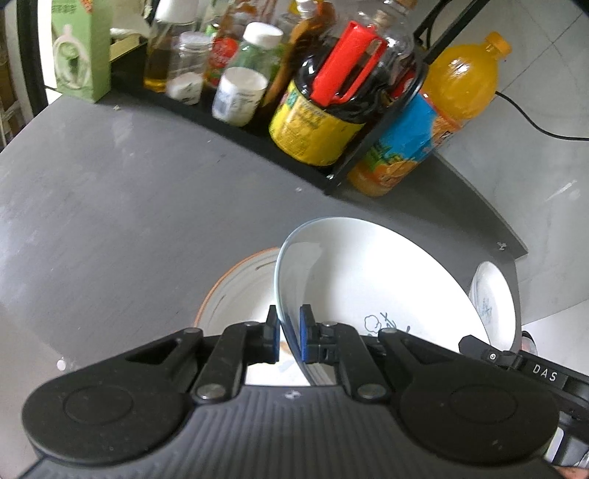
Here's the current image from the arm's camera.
How much more distant from the viewpoint is the spot at (257, 184) than the spot at (80, 229)? Report lengths in metres. -> 0.108
So how far away from us is the spot at (129, 168) in this picture? Report lengths in metres. -> 0.258
distance camera the spot at (515, 307)
Report lengths in metres. -> 0.493
camera to the spot at (314, 438) distance pls
Report lengths in metres. -> 0.044
What's the camera depth reading for the spot at (472, 73)? Report lengths in metres. -> 0.198
what is distance of the spot at (83, 251) to the camera
Report lengths in metres. -> 0.204
